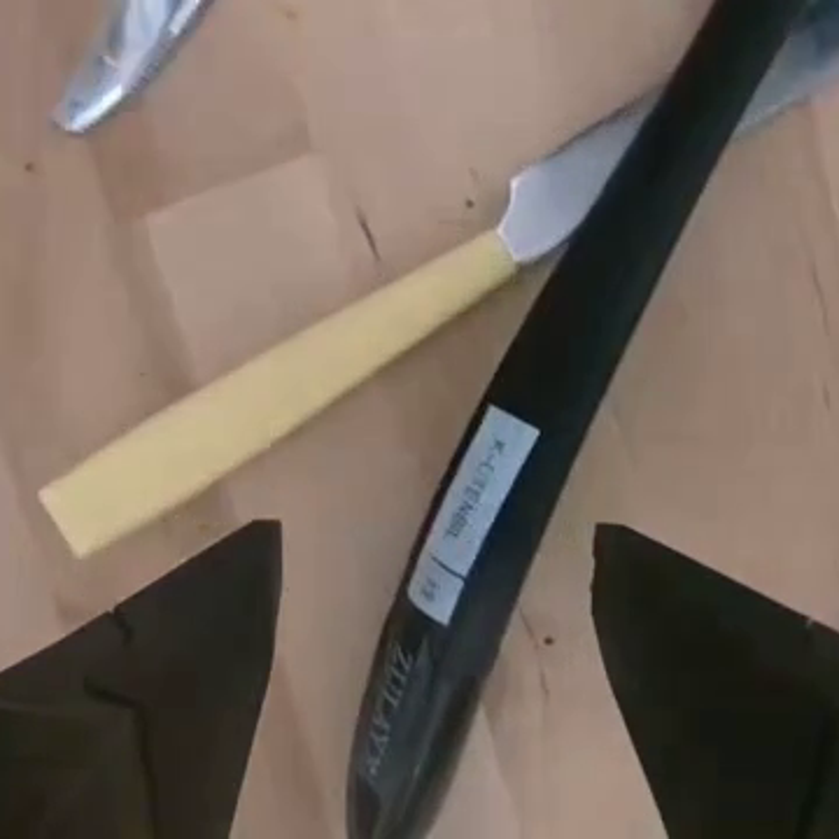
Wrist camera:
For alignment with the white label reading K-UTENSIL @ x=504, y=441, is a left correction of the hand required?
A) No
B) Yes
A)
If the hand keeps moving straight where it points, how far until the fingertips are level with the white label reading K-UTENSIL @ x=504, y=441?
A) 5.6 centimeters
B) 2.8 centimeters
B)
